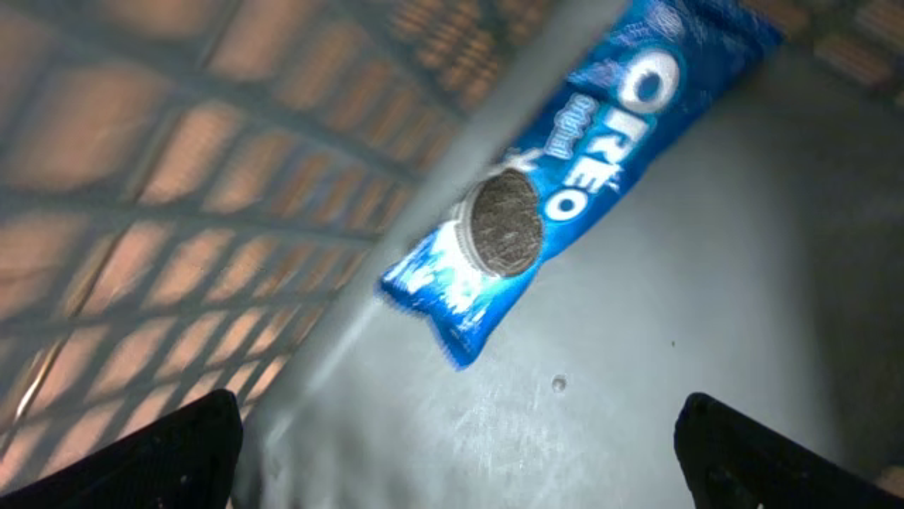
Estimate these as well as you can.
tool tip to the blue Oreo pack @ column 680, row 48: 19 centimeters
